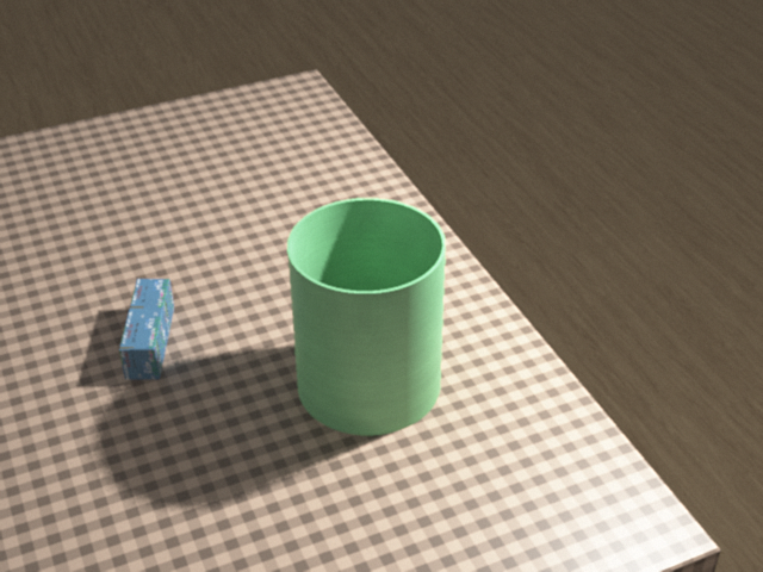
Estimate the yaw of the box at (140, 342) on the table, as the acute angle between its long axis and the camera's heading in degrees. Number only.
0

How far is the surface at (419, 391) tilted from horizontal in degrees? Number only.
90

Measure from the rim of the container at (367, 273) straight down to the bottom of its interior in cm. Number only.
14.0

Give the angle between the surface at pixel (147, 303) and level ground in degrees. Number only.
0

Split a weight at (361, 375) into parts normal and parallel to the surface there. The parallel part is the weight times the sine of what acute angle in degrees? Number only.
90

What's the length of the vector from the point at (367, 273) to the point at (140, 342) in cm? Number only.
19.4

